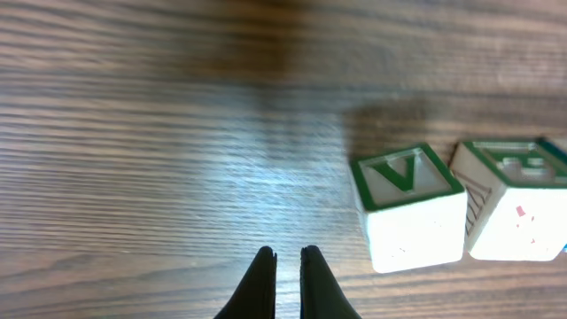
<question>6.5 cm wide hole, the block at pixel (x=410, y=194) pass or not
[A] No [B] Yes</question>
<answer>B</answer>
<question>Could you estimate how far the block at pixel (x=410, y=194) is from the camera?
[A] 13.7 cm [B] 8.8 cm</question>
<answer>B</answer>
